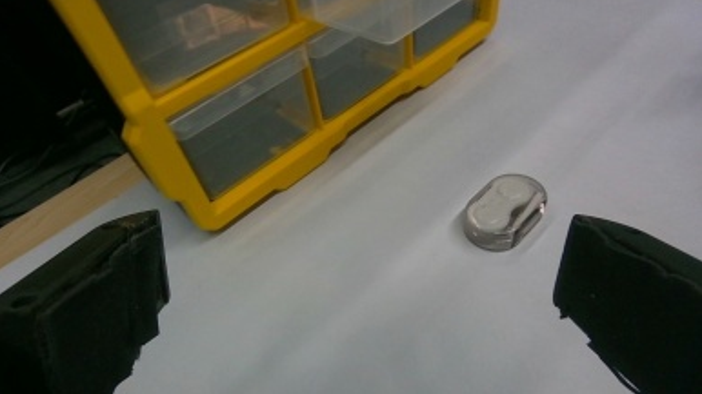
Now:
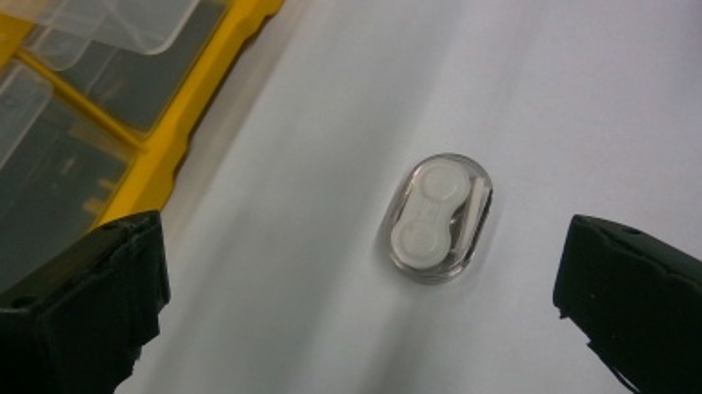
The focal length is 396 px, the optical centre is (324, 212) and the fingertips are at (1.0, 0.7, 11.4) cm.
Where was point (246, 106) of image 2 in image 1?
[391, 129]
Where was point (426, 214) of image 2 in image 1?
[496, 203]
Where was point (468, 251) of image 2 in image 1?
[516, 232]
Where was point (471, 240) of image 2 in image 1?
[520, 224]
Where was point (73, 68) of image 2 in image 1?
[321, 59]
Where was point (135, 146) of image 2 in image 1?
[318, 123]
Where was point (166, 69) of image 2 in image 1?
[362, 81]
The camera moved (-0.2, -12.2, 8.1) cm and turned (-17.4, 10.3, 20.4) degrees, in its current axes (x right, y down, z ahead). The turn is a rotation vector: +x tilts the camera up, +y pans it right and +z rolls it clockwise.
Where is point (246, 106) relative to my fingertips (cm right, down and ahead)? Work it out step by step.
Same point in image 1: (391, 129)
Lens distortion: small
With the camera's turn undone = (391, 129) rotated by (17.4, -10.3, -20.4) degrees = (264, -14)
Parallax in y = -14 - 106 = -120 px
Pixels from centre = -14 - 212 = -226 px
Depth = (focal length * move down - pixels from centre * move ahead) / parallax = (396 * (-12.2) - (-226) * 8.1) / (-120) = (-4831.2 - (-1830.6)) / (-120) = -3000.6 / (-120) = 25.0 cm
Right of the camera = (x - centre x) * depth / focal length = (246 - 324) * 25.0 / 396 = -4.9 cm
Down from the camera = (y - centre y) * depth / focal length = (106 - 212) * 25.0 / 396 = -6.7 cm
From the fingertips = (right, down, depth) - fingertips = (-4.9, -6.7, 25.0) - (1.0, 0.7, 11.4) = (-5.9, -7.4, 13.6) cm
If I closed now, would that point be between the fingertips? no
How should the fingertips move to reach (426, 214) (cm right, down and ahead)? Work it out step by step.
Same point in image 1: (496, 203)
Lens distortion: small
With the camera's turn undone = (496, 203) rotated by (17.4, -10.3, -20.4) degrees = (392, 35)
Parallax in y = 35 - 214 = -179 px
Pixels from centre = 35 - 212 = -177 px
Depth = (focal length * move down - pixels from centre * move ahead) / parallax = (396 * (-12.2) - (-177) * 8.1) / (-179) = (-4831.2 - (-1433.7)) / (-179) = -3397.5 / (-179) = 19.0 cm
Right of the camera = (x - centre x) * depth / focal length = (426 - 324) * 19.0 / 396 = 4.9 cm
Down from the camera = (y - centre y) * depth / focal length = (214 - 212) * 19.0 / 396 = 0.1 cm
From the fingertips = (right, down, depth) - fingertips = (4.9, 0.1, 19.0) - (1.0, 0.7, 11.4) = (3.9, -0.6, 7.6) cm
If I closed now, would that point be between the fingertips? no
